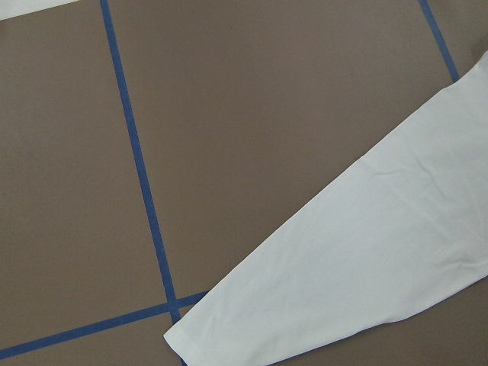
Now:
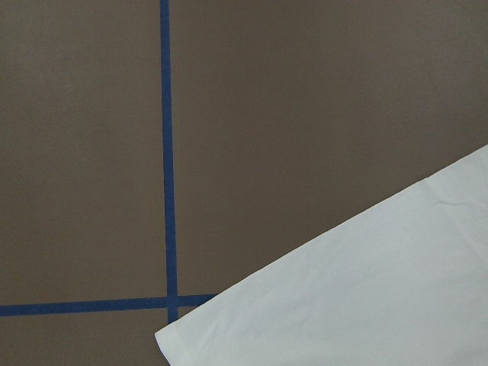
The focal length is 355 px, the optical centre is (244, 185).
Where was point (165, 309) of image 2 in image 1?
[168, 313]
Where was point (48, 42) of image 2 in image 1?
[16, 103]
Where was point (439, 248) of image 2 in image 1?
[384, 212]
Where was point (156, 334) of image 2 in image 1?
[165, 335]
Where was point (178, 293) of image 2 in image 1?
[177, 297]
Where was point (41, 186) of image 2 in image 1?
[37, 231]
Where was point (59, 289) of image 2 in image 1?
[72, 316]
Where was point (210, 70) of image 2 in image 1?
[164, 101]
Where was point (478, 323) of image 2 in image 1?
[426, 266]
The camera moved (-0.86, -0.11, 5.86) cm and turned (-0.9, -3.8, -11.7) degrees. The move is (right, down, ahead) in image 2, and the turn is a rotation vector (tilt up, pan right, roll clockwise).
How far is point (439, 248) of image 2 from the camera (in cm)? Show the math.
Match in image 1: (384, 212)
Lens distortion: small
Corrected for the turn = (384, 212) rotated by (0.9, 3.8, 11.7) degrees = (403, 238)
Parallax in x = 403 - 439 = -36 px
Pixels from centre = 403 - 244 = 159 px
Depth = (focal length * move right - pixels from centre * move ahead) / parallax = (355 * (-0.86) - 159 * 5.86) / (-36) = (-305.3 - 931.74) / (-36) = -1237.04 / (-36) = 34.4 cm
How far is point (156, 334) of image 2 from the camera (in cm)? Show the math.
Match in image 1: (165, 335)
Lens distortion: small
Corrected for the turn = (165, 335) rotated by (0.9, 3.8, 11.7) degrees = (162, 310)
Parallax in y = 310 - 334 = -24 px
Pixels from centre = 310 - 185 = 125 px
Depth = (focal length * move down - pixels from centre * move ahead) / parallax = (355 * (-0.11) - 125 * 5.86) / (-24) = (-39.05 - 732.5) / (-24) = -771.55 / (-24) = 32.1 cm
